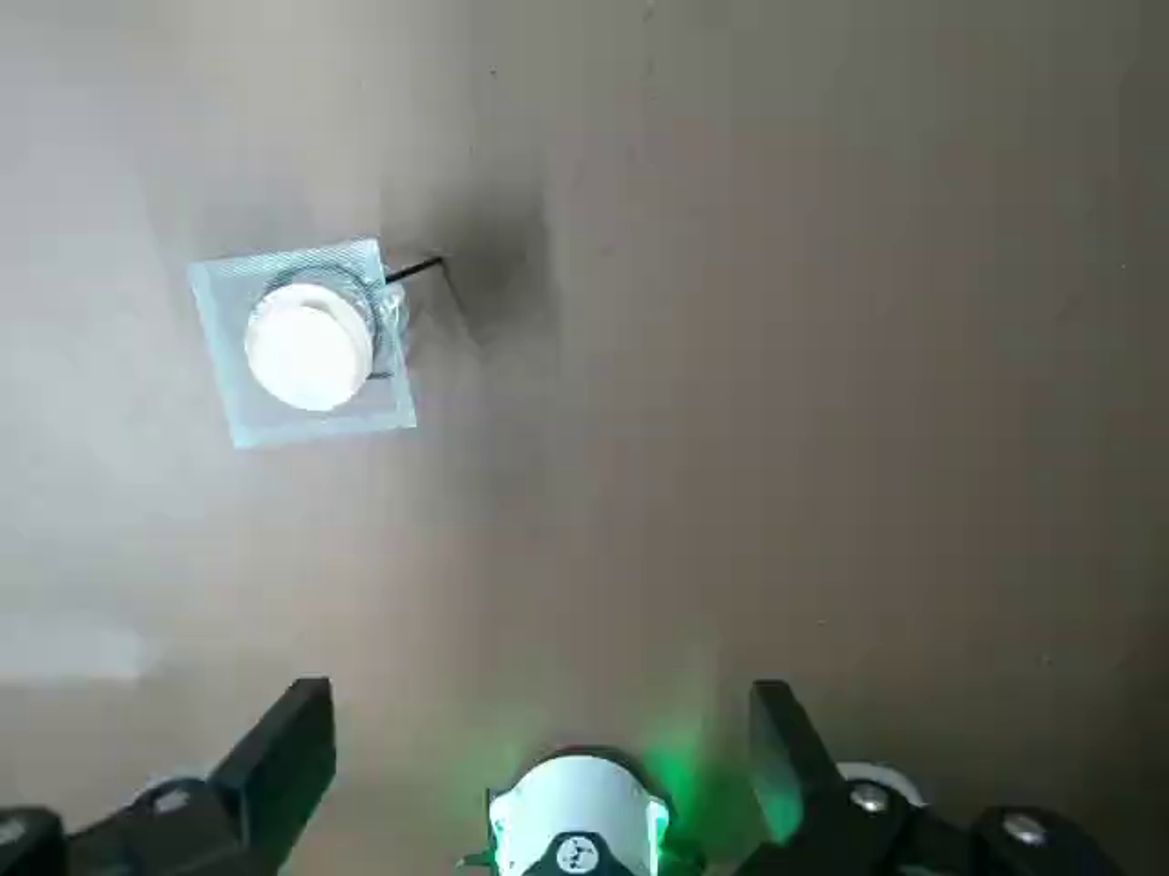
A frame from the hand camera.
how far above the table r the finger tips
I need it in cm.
~46.2 cm

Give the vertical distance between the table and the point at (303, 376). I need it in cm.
~14.9 cm

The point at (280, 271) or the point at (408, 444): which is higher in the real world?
the point at (280, 271)

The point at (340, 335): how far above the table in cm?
~14.3 cm

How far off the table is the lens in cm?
~59.3 cm

